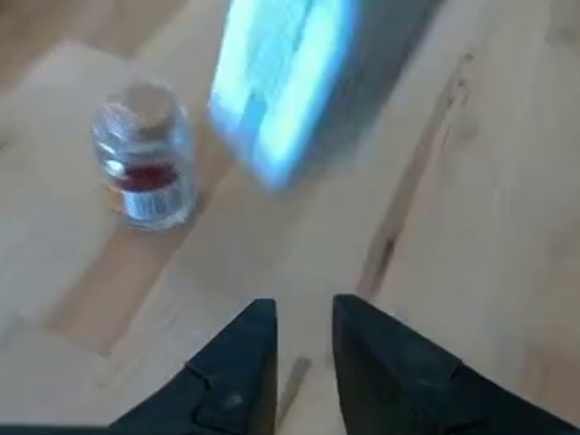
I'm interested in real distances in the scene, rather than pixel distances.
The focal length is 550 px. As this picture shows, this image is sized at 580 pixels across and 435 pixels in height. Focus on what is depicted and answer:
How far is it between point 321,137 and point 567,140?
20.3 cm

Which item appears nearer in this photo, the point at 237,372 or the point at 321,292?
the point at 237,372

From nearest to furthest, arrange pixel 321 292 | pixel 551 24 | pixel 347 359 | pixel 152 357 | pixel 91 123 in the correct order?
pixel 347 359 < pixel 152 357 < pixel 321 292 < pixel 91 123 < pixel 551 24

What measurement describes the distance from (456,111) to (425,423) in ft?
0.908

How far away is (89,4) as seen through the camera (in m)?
0.344

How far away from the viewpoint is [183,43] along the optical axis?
329mm

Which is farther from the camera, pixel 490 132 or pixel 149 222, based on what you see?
pixel 490 132

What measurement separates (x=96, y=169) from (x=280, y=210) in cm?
9.2

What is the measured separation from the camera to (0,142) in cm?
26.8

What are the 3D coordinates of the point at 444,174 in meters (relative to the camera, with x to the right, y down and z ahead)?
(0.077, -0.021, 0.285)

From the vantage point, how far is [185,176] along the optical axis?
0.773 ft

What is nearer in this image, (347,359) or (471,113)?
(347,359)

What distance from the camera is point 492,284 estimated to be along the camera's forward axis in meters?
0.249

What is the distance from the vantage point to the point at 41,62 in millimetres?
307

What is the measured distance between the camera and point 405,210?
269mm

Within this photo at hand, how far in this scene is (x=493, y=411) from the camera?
0.063m

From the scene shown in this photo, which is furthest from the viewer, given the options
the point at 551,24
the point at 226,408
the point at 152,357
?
the point at 551,24

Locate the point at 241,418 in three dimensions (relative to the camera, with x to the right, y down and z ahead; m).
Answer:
(-0.005, 0.022, 0.060)

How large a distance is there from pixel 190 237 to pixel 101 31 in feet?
0.535

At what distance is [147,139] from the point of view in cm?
20.8

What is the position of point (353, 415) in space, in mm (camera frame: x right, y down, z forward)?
(10, 32, 90)

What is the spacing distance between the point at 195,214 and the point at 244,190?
0.027 m

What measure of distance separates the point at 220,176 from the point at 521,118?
0.565 feet
